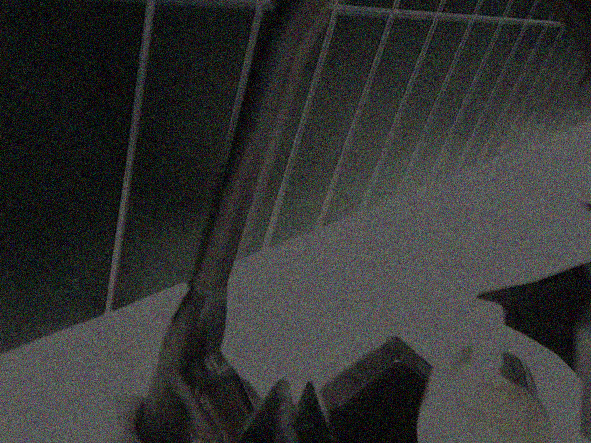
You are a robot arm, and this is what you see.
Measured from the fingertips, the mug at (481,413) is 31.4 centimeters away.
